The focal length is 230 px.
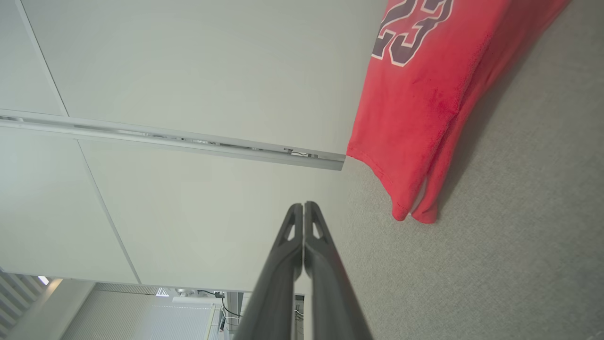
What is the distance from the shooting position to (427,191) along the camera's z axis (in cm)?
22.8

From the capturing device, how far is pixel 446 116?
19.9 cm

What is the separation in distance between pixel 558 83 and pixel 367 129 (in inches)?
7.24

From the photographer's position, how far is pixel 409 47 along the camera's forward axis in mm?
235

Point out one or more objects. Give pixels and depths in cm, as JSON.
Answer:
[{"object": "garment", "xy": [424, 94], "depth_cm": 21.0}]

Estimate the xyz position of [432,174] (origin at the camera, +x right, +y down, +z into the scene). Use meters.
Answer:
(0.125, -0.013, 0.222)

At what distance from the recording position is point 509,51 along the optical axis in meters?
0.175

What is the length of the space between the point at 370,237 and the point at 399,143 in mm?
154

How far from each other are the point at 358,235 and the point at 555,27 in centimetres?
30.8

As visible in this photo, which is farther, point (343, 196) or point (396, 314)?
point (343, 196)

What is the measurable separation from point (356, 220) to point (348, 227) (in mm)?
32

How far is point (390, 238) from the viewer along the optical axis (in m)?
0.290

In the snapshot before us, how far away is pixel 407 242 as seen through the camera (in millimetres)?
258

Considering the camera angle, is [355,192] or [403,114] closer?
[403,114]

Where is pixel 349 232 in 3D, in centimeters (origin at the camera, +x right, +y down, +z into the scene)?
(8.5, 7.7, 41.1)

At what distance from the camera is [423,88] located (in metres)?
0.211

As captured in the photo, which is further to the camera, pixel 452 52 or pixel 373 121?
pixel 373 121

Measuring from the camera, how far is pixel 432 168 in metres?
0.220
